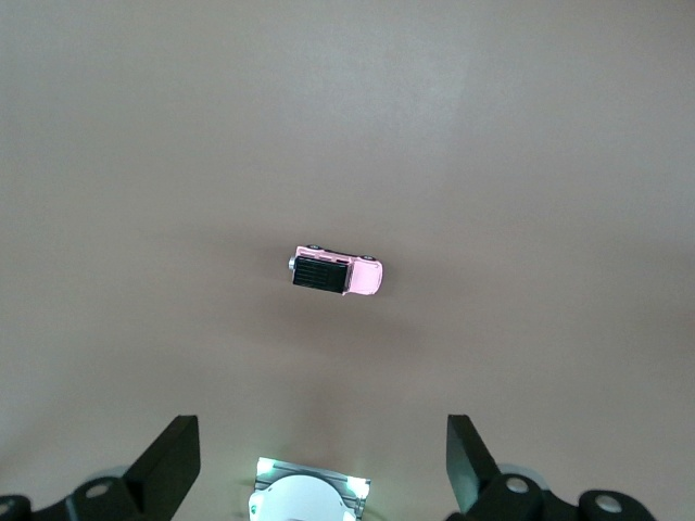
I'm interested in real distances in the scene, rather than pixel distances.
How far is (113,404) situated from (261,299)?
12.90 inches

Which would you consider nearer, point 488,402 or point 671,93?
point 671,93

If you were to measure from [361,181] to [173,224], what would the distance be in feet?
0.93

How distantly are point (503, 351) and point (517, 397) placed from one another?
0.283 ft

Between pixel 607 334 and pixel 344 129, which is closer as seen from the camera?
pixel 344 129

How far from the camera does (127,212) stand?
2.021 feet

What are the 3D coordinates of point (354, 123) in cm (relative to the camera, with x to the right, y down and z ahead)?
(0.5, -19.2, 56.9)

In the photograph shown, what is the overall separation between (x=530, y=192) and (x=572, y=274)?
0.14 m

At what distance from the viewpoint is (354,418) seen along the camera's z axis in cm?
68.9

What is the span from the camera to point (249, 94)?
22.28 inches

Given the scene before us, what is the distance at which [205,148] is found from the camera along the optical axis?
587 millimetres

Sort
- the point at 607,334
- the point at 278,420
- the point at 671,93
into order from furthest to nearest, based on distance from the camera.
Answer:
the point at 278,420, the point at 607,334, the point at 671,93

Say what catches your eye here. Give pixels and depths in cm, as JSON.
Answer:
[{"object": "pink jeep toy", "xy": [337, 272], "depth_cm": 57.3}]

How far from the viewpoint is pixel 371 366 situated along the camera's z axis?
663 millimetres

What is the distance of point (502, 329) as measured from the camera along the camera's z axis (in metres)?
0.64

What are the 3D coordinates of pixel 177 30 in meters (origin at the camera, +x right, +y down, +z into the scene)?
(-0.228, -0.309, 0.549)

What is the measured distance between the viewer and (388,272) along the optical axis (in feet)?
2.04

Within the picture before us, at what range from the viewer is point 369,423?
0.69 m
